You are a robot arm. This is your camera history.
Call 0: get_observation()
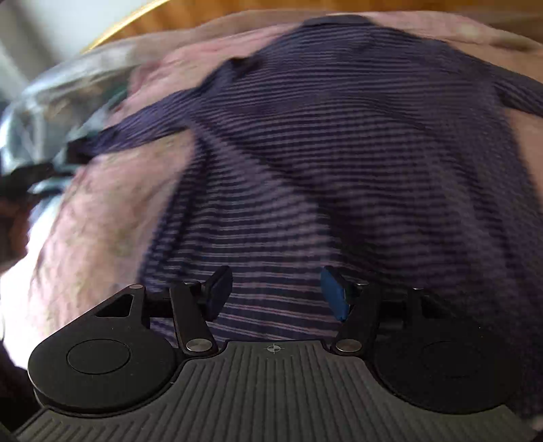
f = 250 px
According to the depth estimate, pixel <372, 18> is forty-one centimetres from the camera.
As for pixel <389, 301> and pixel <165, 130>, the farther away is pixel <165, 130>.
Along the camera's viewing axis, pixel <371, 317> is seven centimetres out.
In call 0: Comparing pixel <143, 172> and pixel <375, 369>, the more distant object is pixel <143, 172>.
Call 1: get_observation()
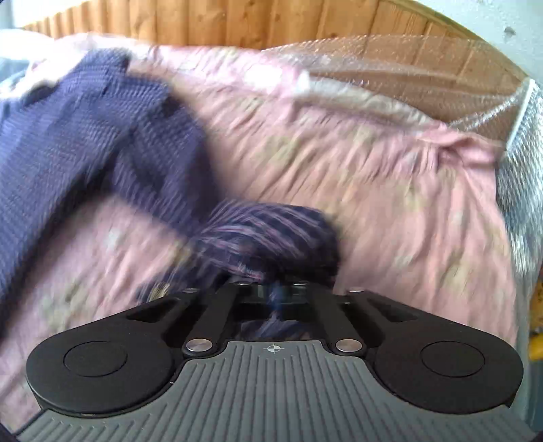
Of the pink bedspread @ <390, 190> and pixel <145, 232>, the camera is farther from the pink bedspread @ <390, 190>.
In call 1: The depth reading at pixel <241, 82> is thirty-seven centimetres.
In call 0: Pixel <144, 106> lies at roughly forty-nine centimetres from the camera.
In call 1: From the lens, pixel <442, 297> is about nineteen centimetres away.
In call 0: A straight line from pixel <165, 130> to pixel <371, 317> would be forty-three centimetres long.
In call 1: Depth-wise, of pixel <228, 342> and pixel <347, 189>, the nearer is pixel <228, 342>.
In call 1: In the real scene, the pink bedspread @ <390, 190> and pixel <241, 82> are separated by twenty-nine centimetres, point to point.
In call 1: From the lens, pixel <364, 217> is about twenty-four centimetres away.
